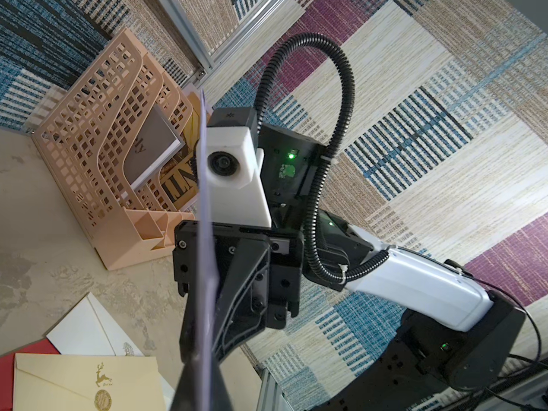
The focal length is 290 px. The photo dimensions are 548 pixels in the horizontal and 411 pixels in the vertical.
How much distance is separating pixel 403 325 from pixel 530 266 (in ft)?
1.33

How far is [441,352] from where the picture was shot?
43.8 centimetres

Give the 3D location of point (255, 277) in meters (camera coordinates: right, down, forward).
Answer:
(-0.014, 0.046, 0.200)

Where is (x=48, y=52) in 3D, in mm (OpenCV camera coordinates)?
(-396, -256, 437)

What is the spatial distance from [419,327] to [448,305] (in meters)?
0.08

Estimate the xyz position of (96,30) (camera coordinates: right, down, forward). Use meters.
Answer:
(-0.330, -0.310, 0.485)

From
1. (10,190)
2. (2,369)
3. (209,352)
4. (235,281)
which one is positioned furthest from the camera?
(10,190)

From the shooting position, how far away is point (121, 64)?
1.615ft

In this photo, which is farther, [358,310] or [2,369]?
[358,310]

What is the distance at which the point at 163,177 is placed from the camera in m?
0.72

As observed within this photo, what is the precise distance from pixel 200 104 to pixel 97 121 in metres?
0.28

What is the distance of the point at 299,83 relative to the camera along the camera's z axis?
0.80 meters

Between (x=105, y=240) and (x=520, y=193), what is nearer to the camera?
(x=105, y=240)

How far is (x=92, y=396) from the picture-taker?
1.000 ft

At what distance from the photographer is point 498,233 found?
741 millimetres

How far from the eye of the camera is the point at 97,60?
481 millimetres

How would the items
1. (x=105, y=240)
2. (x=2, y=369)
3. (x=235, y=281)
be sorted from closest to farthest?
(x=235, y=281), (x=2, y=369), (x=105, y=240)

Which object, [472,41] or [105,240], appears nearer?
[105,240]

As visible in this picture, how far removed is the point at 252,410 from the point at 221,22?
0.85 meters

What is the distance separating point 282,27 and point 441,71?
1.259 ft

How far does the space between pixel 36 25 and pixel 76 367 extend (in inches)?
19.18

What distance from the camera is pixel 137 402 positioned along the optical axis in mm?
360

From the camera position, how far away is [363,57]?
0.78 metres
